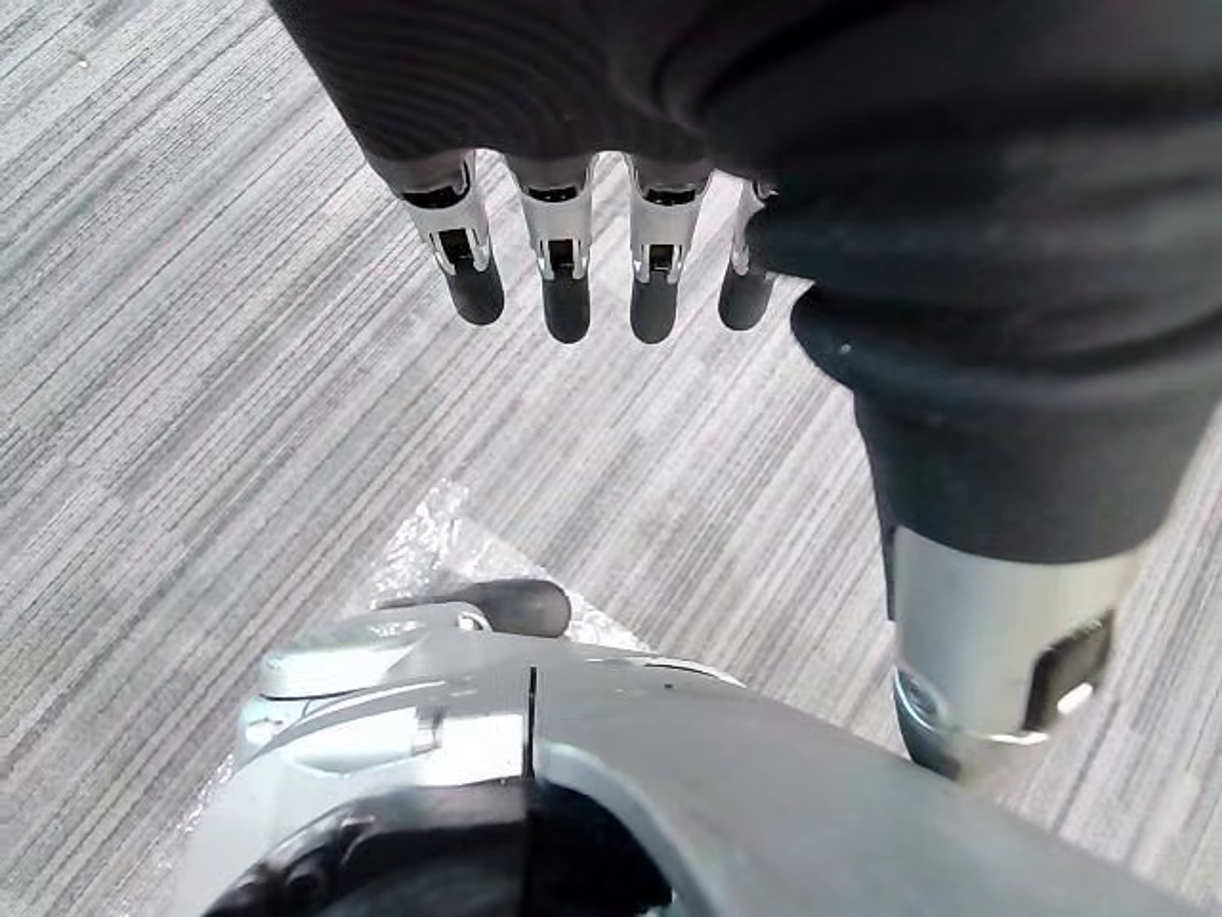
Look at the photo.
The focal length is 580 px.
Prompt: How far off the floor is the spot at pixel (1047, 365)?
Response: It's 496 mm up.

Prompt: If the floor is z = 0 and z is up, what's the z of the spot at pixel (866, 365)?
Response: It's 486 mm up.

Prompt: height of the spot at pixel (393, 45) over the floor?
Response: Its height is 474 mm.

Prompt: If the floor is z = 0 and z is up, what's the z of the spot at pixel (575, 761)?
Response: Its height is 438 mm.

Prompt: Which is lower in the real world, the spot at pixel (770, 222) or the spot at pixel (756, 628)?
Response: It's the spot at pixel (756, 628).

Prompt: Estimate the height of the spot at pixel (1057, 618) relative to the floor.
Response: Its height is 480 mm.

